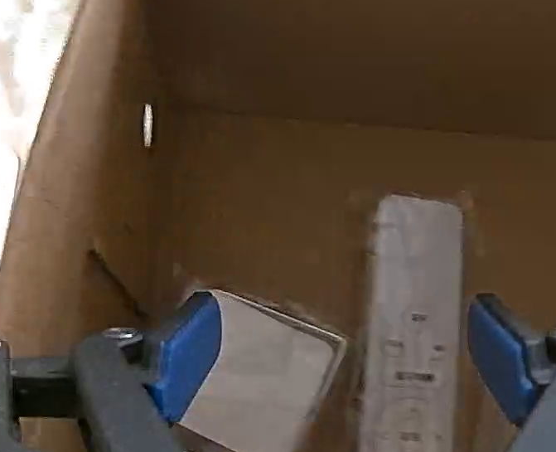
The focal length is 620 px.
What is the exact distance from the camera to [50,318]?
157 millimetres

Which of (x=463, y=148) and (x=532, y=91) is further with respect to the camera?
(x=463, y=148)

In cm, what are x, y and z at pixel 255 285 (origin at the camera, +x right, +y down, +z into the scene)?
(-1.0, 2.6, 26.6)

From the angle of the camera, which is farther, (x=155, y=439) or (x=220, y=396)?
(x=220, y=396)

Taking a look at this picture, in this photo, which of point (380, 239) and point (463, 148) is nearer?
point (380, 239)

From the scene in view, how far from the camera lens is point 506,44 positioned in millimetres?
229

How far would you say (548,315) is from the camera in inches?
10.20

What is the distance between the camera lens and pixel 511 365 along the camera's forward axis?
0.337 ft

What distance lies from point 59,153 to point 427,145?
0.612 feet

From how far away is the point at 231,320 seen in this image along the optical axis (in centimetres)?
23.0

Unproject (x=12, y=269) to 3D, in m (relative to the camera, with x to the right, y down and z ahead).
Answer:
(-0.064, 0.012, 0.140)

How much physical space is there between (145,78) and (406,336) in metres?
0.144

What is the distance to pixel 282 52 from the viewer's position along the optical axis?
25.0 cm

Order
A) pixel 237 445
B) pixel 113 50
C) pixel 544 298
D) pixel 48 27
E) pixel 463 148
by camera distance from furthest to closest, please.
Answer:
pixel 48 27 → pixel 463 148 → pixel 544 298 → pixel 237 445 → pixel 113 50

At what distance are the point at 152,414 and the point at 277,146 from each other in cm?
21.8

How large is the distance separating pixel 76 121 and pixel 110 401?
103mm

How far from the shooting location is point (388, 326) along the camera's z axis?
0.242 meters

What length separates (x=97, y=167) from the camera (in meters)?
0.182

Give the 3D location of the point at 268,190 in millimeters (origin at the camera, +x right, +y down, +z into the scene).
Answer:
(-5, -16, 283)

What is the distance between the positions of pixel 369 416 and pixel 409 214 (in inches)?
3.41

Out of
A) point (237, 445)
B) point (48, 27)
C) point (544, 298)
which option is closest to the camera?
point (237, 445)

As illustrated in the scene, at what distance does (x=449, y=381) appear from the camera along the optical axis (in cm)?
23.7

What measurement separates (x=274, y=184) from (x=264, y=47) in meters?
0.065
